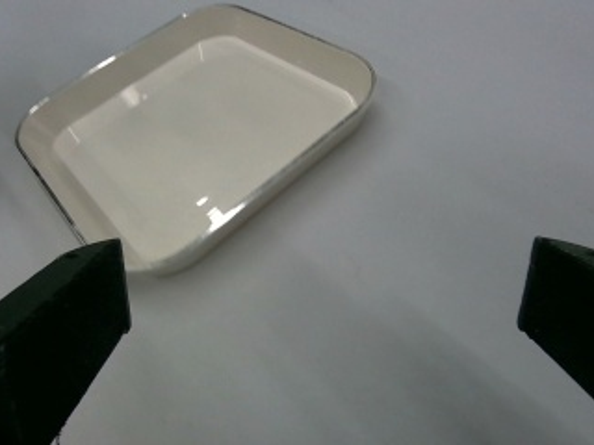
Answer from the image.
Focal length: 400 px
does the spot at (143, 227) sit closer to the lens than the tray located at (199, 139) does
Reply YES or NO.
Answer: YES.
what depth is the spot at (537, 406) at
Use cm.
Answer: 11.8 cm.
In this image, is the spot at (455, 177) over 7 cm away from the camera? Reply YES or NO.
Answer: YES.
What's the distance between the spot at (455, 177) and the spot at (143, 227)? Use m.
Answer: 0.135 m.
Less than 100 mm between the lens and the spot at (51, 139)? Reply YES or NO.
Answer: NO.
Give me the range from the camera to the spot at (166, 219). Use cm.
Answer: 17.7 cm.
